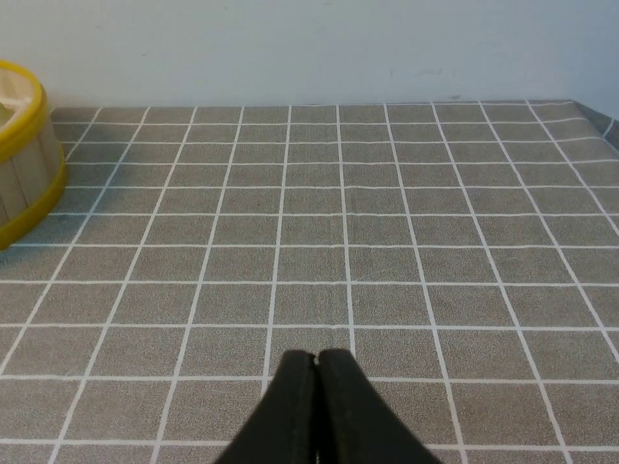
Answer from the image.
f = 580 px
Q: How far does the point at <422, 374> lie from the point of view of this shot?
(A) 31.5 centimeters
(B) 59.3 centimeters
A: A
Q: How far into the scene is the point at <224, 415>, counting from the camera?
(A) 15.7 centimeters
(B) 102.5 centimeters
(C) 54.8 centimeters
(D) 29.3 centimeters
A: D
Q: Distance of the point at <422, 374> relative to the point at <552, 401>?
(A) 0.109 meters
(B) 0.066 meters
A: B
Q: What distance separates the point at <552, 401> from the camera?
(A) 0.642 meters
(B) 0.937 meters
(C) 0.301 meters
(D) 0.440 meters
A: C
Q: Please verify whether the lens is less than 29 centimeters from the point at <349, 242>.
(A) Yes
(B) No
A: B
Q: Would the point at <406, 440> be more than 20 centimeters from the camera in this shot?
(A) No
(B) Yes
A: A
